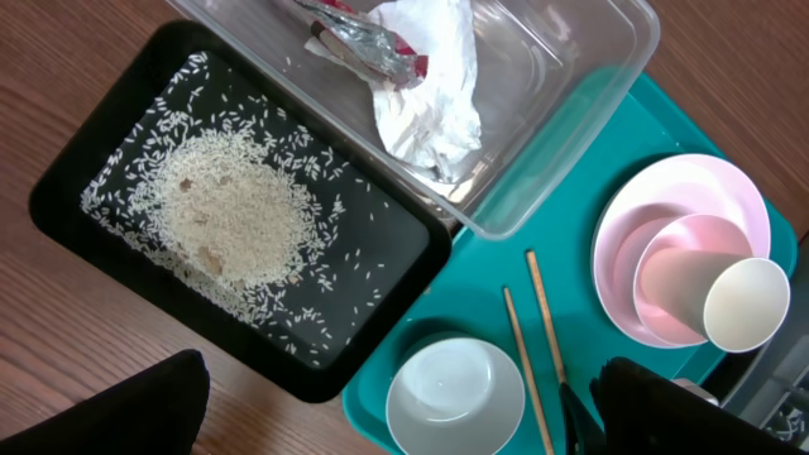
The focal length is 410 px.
Operator: If we only count the gripper's forward direction, how far is the small pink bowl located at column 703, row 233 from the fingertips?
(a) 360 millimetres
(b) 126 millimetres
(c) 179 millimetres
(d) 254 millimetres
Robot: d
Operator: How much must you move, and which ways, to put your fingers on the shallow black rectangular tray located at column 183, row 38?
(a) 172 millimetres to the left, 66 millimetres up, 277 millimetres forward
(b) 172 millimetres to the right, 66 millimetres up, 277 millimetres forward
(c) 172 millimetres to the right, 66 millimetres down, 277 millimetres forward
(d) 172 millimetres to the left, 66 millimetres down, 277 millimetres forward
Robot: a
Operator: I'm teleoperating. How do I nudge the gripper in its own frame to get to the small white cup located at column 456, row 393?
(a) 49 millimetres to the right, 240 millimetres down, 210 millimetres forward
(b) 49 millimetres to the left, 240 millimetres up, 210 millimetres forward
(c) 49 millimetres to the left, 240 millimetres down, 210 millimetres forward
(d) 49 millimetres to the right, 240 millimetres up, 210 millimetres forward
Robot: a
Operator: What's the distance from my viewpoint to the pale pink round plate located at column 692, row 183?
(a) 387 millimetres
(b) 3898 millimetres
(c) 836 millimetres
(d) 1806 millimetres
Robot: a
Operator: how far left or right do the fingers have to go to be in line with the pale pink round plate located at column 692, row 183
(a) 272 millimetres to the left
(b) 272 millimetres to the right
Robot: b
Operator: how far is the small pink bowl located at column 703, row 233 off the gripper centerline, left or right?
(a) 266 millimetres to the right
(b) 266 millimetres to the left
Robot: a
